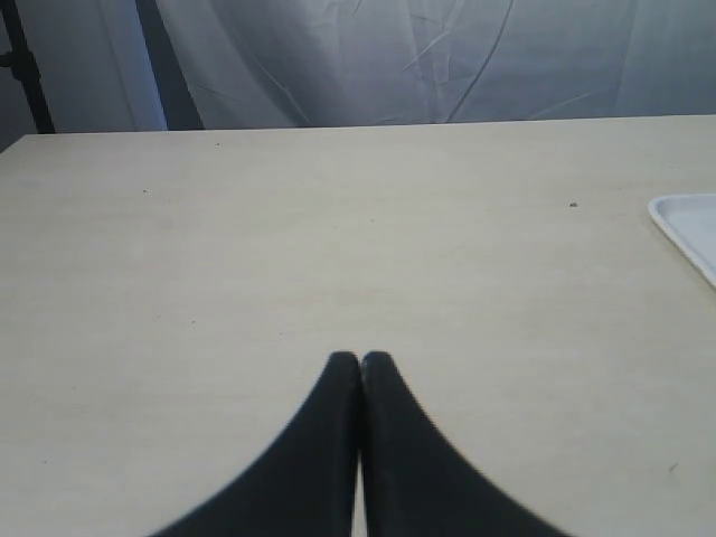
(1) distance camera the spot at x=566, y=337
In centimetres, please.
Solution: The spot at x=566, y=337 has a depth from the camera of 36.2 centimetres.
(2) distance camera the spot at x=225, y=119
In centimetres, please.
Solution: The spot at x=225, y=119 has a depth from the camera of 91.0 centimetres.
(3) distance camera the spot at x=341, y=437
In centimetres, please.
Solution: The spot at x=341, y=437 has a depth from the camera of 8.2 centimetres.
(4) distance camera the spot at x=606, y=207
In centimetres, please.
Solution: The spot at x=606, y=207 has a depth from the camera of 49.7 centimetres.
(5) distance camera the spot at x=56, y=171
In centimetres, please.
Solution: The spot at x=56, y=171 has a depth from the camera of 60.0 centimetres.
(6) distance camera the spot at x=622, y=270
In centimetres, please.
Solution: The spot at x=622, y=270 has a depth from the camera of 42.0 centimetres.
